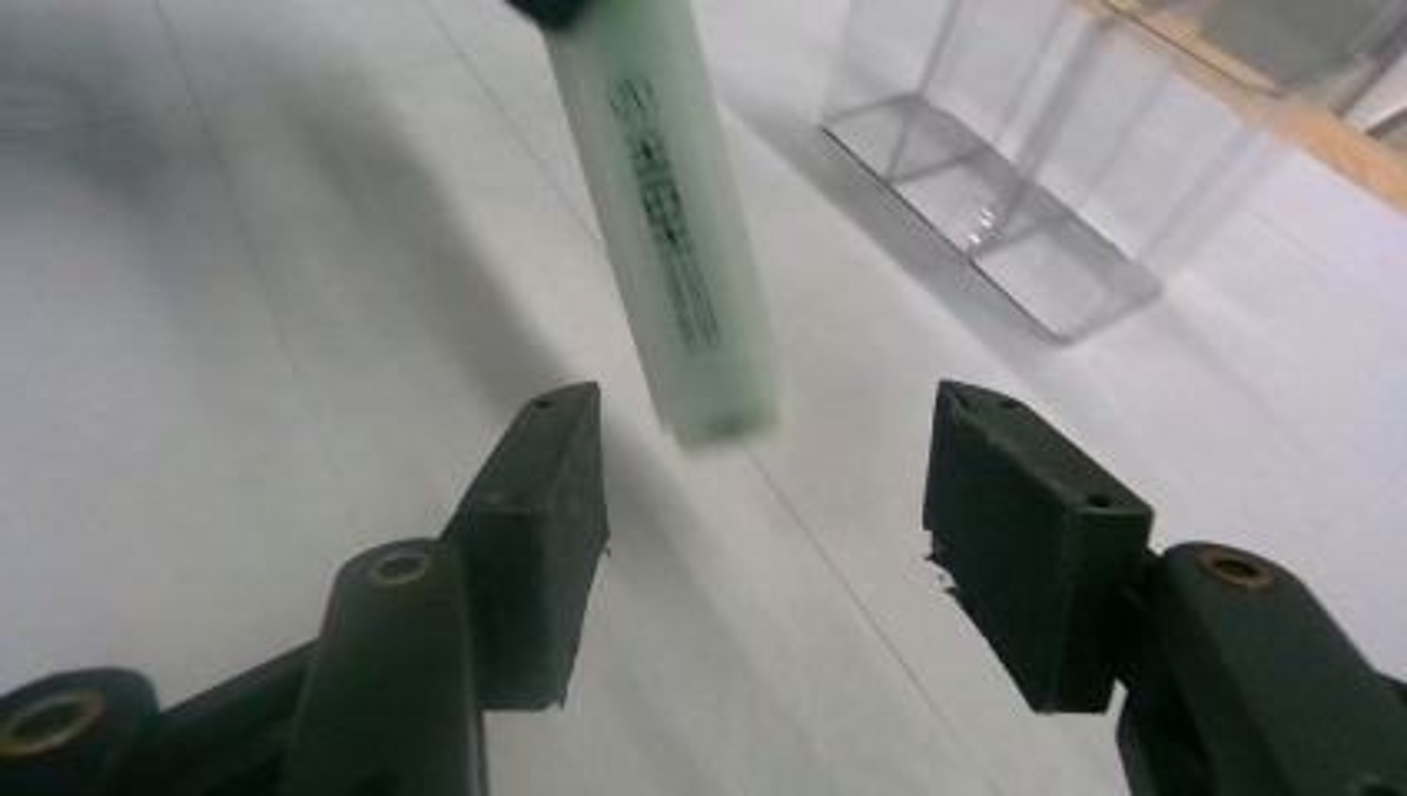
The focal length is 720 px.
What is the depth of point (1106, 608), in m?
0.07
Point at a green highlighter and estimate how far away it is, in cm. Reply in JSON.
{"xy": [622, 41], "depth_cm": 10.9}
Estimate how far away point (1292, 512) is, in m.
0.20
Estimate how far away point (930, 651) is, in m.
0.16
